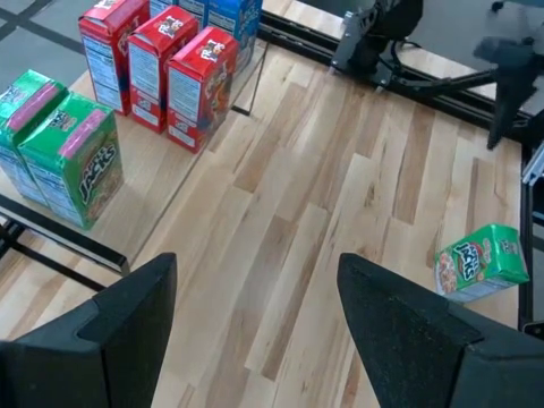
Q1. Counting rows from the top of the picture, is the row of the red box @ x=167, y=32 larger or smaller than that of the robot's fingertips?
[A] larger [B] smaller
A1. B

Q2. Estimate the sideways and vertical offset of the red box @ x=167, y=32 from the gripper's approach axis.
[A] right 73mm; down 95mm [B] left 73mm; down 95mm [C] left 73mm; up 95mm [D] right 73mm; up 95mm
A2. C

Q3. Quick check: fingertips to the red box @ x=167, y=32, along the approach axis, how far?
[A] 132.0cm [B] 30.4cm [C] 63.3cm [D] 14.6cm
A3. B

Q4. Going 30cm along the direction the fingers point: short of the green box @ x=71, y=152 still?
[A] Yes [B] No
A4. B

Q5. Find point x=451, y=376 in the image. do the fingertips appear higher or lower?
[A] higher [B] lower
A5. A

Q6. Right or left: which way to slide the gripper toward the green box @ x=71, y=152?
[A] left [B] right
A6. A

